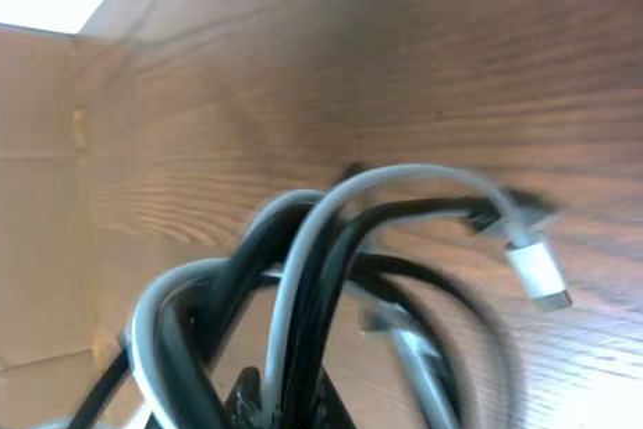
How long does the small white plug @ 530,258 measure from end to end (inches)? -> 1.2
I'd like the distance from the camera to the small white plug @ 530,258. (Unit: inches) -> 8.3
